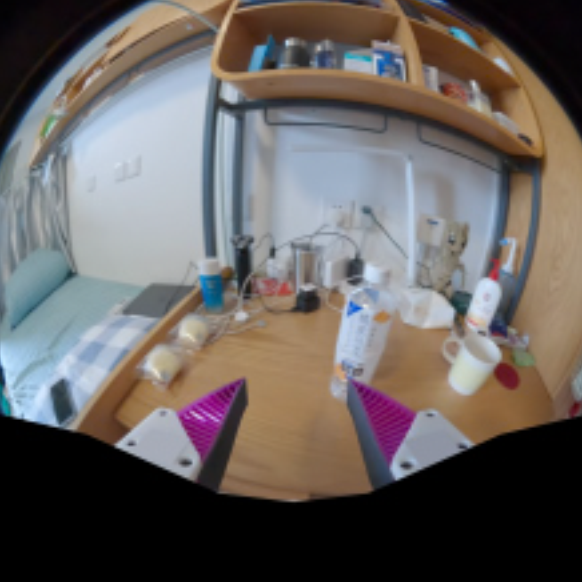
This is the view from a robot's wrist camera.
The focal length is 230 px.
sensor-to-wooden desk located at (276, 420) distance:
293 mm.
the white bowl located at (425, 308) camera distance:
474 mm.
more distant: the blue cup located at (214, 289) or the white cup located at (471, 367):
The blue cup.
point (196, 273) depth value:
826 mm.
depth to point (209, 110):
368 mm.
